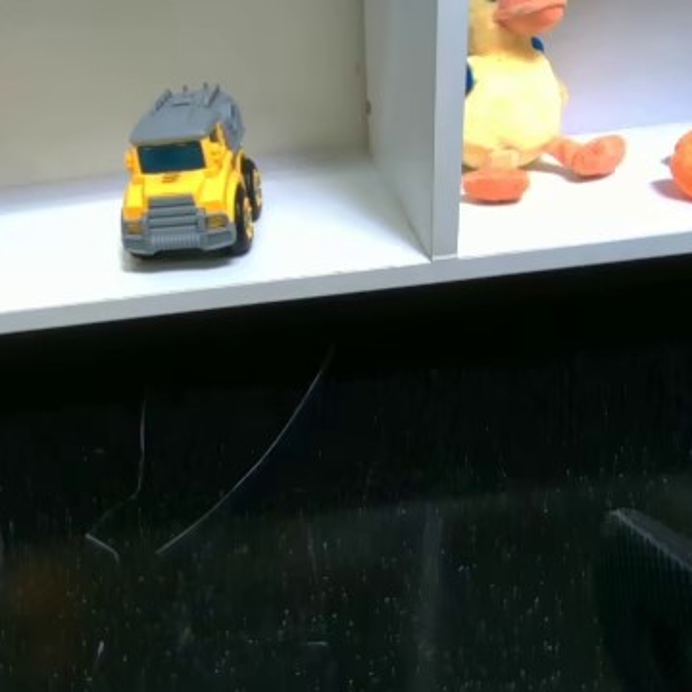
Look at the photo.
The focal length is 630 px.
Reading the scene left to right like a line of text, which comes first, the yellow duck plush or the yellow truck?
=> the yellow truck
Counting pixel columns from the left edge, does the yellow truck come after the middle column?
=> no
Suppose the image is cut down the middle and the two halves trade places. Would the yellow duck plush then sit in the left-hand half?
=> yes
